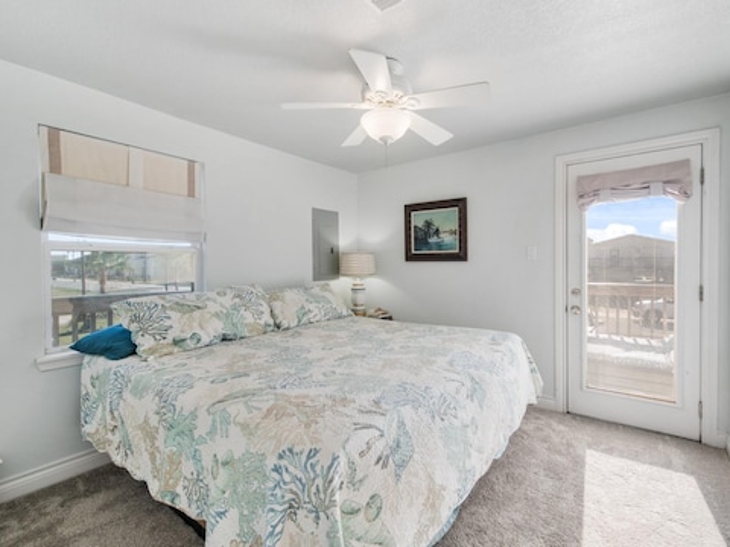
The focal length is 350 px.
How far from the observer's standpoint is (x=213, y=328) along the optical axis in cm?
233

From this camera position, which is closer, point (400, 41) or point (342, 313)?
point (400, 41)

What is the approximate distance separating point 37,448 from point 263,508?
1.99 meters

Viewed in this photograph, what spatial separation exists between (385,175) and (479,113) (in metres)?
1.61

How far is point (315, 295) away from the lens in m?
3.22

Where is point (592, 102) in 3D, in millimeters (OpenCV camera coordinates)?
(1625, -1216, 2366)

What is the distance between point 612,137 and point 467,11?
6.04ft

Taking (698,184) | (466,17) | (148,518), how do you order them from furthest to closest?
1. (698,184)
2. (148,518)
3. (466,17)

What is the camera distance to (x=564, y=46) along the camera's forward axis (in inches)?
69.2

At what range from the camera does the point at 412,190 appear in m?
3.83

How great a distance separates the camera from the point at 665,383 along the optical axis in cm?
246

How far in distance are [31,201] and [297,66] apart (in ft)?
5.68

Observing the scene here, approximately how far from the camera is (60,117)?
2318 mm

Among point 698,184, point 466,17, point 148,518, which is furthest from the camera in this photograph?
point 698,184

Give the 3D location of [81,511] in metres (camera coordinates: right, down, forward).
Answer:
(-1.47, 1.25, 1.99)

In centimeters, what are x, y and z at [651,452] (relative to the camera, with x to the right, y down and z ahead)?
(193, 120, 220)

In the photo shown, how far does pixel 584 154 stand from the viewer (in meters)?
2.73

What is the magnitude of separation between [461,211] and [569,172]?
100cm

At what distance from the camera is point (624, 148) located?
8.39 feet

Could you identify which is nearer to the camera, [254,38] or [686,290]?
[254,38]

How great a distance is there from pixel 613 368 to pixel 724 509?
3.70 feet

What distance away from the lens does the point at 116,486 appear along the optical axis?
220 cm

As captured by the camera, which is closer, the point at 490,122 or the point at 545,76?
the point at 545,76
